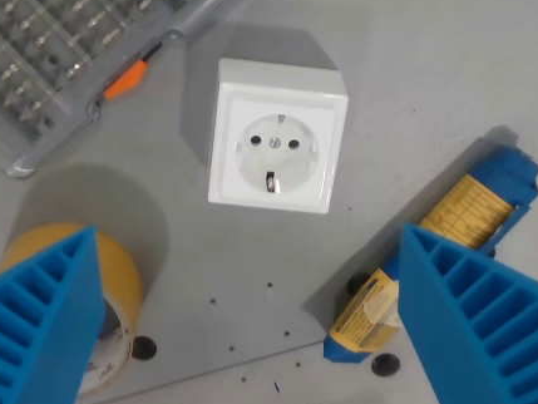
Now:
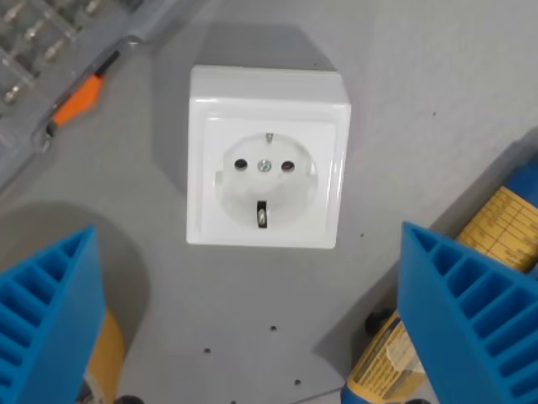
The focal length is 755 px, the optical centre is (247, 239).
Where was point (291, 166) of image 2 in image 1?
[296, 144]
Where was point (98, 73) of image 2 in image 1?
[144, 59]
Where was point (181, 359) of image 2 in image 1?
[189, 307]
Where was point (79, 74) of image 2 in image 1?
[129, 58]
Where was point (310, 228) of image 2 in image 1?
[309, 196]
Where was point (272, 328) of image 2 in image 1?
[269, 284]
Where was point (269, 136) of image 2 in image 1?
[281, 117]
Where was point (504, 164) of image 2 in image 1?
[470, 156]
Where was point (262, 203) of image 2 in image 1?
[271, 174]
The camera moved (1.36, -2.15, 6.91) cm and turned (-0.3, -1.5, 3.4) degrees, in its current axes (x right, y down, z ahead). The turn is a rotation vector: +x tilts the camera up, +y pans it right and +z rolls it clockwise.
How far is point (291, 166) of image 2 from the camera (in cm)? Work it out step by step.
Match in image 1: (296, 144)
Lens distortion: small
Without the rotation = (296, 144) rotated by (0.3, 1.5, -3.4) degrees = (310, 136)
Parallax in y = 136 - 166 = -30 px
Pixels from centre = 136 - 239 = -103 px
Depth = (focal length × move down - pixels from centre × move ahead) / parallax = (755 × (-2.15) - (-103) × 6.91) / (-30) = (-1623.25 - (-711.73)) / (-30) = -911.52 / (-30) = 30.4 cm
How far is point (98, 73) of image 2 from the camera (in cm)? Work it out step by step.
Match in image 1: (144, 59)
Lens distortion: small
Without the rotation = (144, 59) rotated by (0.3, 1.5, -3.4) degrees = (153, 61)
Parallax in x = 153 - 98 = 55 px
Pixels from centre = 153 - 247 = -94 px
Depth = (focal length × move right - pixels from centre × move ahead) / parallax = (755 × 1.36 - (-94) × 6.91) / 55 = (1026.8 - (-649.54)) / 55 = 1676.34 / 55 = 30.5 cm
